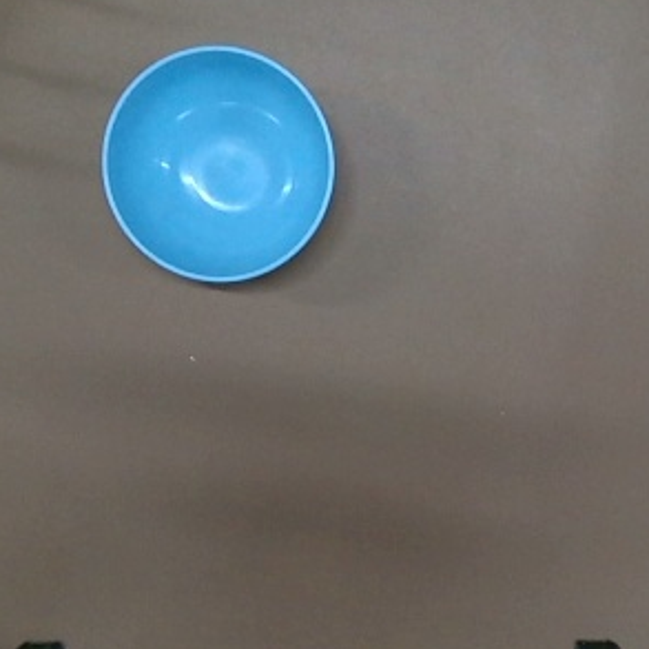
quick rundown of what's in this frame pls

A shiny blue bowl sits empty on a plain brownish-grey surface, towards the upper left.

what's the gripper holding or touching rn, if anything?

Nothing

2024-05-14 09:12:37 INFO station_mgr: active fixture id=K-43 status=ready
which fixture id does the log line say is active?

The active fixture id is K-43.

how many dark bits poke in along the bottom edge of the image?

There are two.

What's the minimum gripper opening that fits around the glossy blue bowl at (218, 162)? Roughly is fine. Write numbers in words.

Fourteen centimetres

